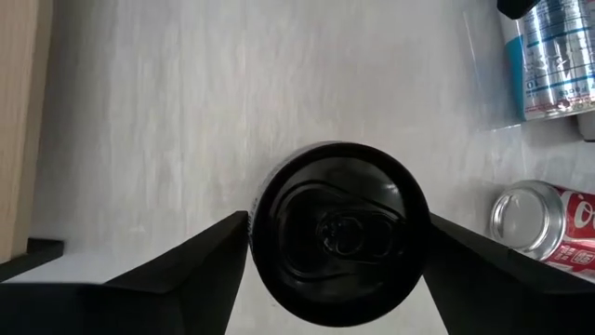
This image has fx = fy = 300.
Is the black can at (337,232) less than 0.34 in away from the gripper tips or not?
no

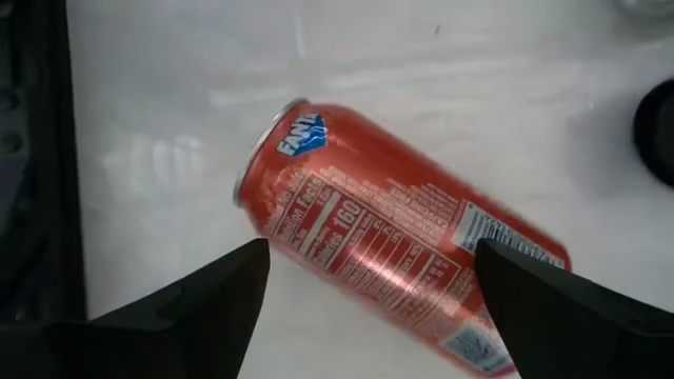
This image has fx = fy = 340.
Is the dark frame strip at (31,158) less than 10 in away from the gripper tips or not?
yes

